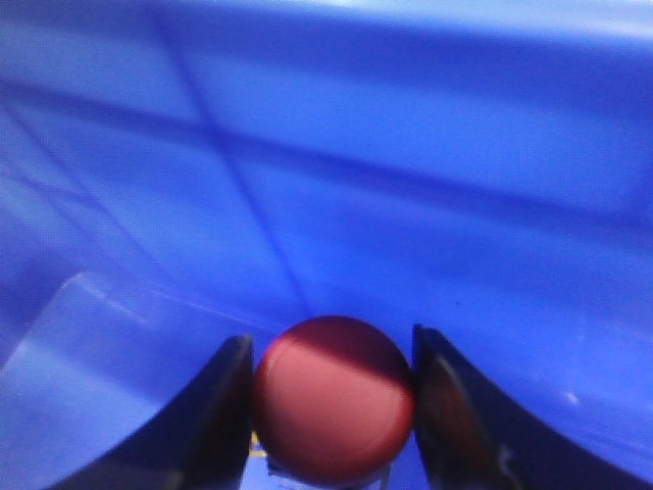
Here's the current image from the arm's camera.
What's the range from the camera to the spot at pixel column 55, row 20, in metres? The camera is 0.081 metres from the spot at pixel column 55, row 20.
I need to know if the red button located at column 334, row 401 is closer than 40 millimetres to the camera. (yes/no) no
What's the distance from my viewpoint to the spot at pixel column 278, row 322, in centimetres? Somewhere near 18.4 centimetres.
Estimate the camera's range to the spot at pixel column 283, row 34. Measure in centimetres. Its depth is about 6.4 centimetres.
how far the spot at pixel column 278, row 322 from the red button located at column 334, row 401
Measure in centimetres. ~8.8 centimetres
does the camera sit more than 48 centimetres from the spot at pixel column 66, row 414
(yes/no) no
